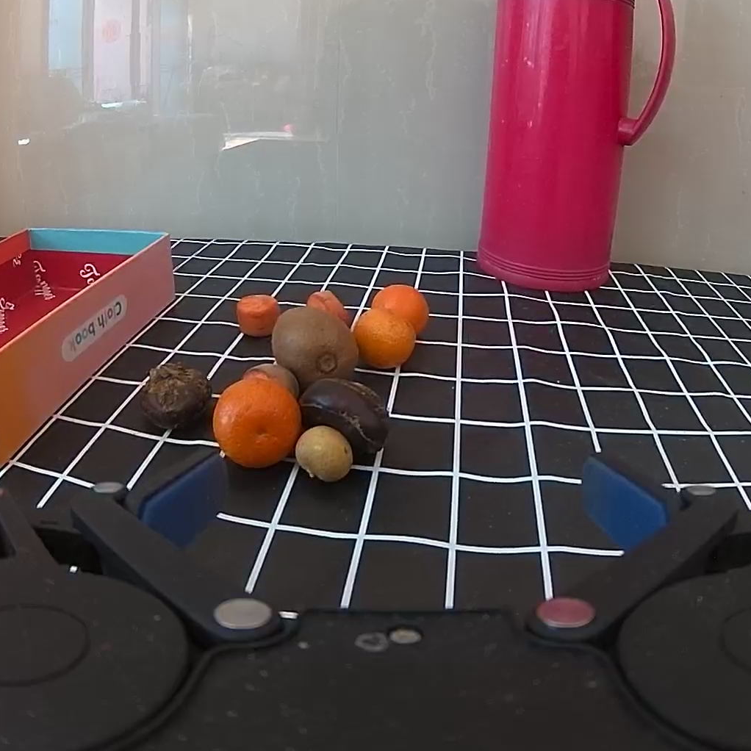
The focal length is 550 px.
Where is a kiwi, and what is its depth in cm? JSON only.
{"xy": [314, 343], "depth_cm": 29.9}
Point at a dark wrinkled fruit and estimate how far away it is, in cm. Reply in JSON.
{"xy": [347, 406], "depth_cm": 24.9}
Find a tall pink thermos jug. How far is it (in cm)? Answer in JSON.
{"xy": [559, 131], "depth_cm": 43.6}
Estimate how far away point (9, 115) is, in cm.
57.5
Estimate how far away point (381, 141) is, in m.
0.566
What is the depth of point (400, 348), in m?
0.335
